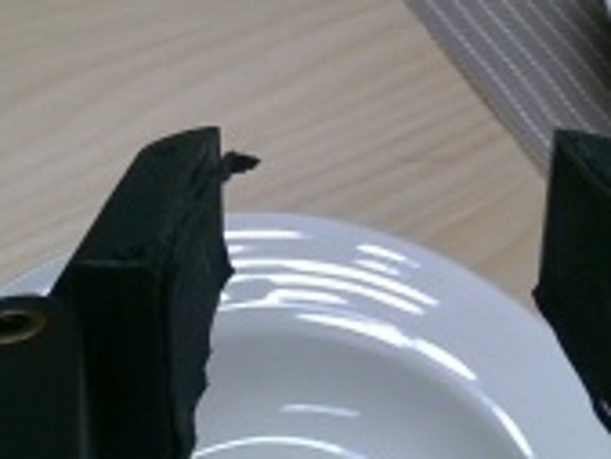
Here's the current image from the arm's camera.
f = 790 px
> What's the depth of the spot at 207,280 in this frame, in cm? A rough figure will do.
9 centimeters or so.
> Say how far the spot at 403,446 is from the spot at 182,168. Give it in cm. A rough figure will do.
~14 centimeters
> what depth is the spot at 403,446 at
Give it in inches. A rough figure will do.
About 8 inches.
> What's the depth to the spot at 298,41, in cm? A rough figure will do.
About 30 centimeters from the camera.
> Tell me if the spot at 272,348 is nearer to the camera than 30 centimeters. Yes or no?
yes
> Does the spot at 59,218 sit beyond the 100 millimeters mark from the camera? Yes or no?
yes
